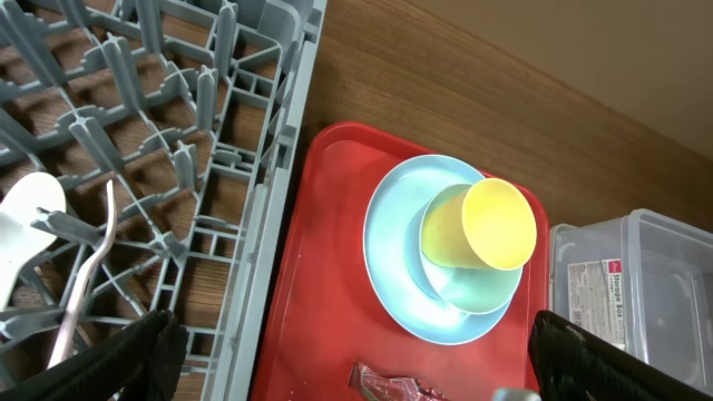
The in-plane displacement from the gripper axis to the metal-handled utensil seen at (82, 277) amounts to 7 in to the left and 3 in down.
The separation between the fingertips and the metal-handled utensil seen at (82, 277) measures 8 in.
